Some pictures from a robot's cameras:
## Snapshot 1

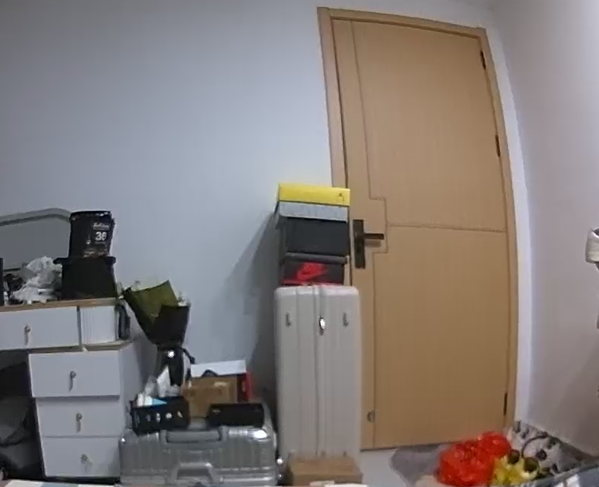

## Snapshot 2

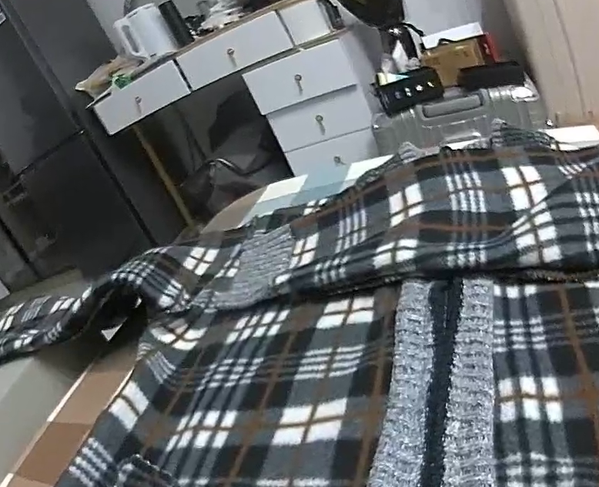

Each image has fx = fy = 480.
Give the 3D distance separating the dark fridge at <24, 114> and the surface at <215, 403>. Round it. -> 190 cm
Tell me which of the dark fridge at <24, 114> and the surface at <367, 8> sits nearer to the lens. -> the surface at <367, 8>
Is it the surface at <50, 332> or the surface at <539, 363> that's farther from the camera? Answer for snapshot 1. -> the surface at <539, 363>
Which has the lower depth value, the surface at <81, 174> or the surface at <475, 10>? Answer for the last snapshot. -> the surface at <475, 10>
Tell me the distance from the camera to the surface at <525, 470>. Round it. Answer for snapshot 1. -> 136 cm
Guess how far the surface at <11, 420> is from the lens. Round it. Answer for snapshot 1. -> 140 cm
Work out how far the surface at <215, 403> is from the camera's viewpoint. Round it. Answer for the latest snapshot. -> 29 cm
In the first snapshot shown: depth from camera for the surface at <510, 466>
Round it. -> 140 cm
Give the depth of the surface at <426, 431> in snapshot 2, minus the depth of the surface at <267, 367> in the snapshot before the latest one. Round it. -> -167 cm
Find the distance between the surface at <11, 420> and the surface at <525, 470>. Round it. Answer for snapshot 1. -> 185 cm
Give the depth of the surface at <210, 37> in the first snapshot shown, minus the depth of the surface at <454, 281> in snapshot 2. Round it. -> 175 cm
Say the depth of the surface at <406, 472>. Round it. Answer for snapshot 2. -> 19 cm
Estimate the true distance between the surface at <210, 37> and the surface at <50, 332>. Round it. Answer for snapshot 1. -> 147 cm
